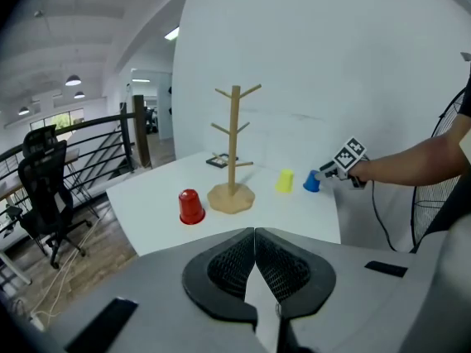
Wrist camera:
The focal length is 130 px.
Any idea how wide the red cup @ (190, 206) is in centimeters? Digits only.

5.5

Please tell me the depth of the red cup @ (190, 206) as seen from the camera. (in centimeters) Digits only.

29.0

